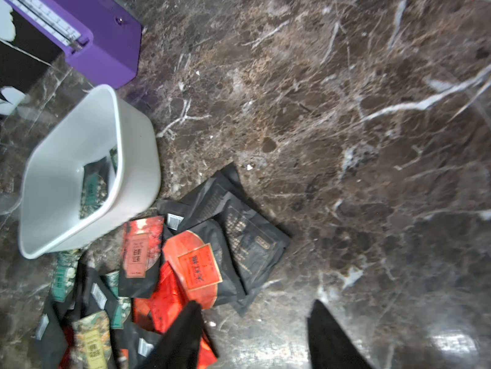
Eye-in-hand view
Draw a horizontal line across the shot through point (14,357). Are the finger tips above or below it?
The finger tips appear above point (14,357) in the shot.
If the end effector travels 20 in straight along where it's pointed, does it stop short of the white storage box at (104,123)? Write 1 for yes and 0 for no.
0
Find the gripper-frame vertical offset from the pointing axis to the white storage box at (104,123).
It's 1.3 in up.
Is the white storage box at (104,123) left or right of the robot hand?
Going by the photo, left.
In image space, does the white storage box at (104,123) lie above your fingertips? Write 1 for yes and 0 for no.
1.
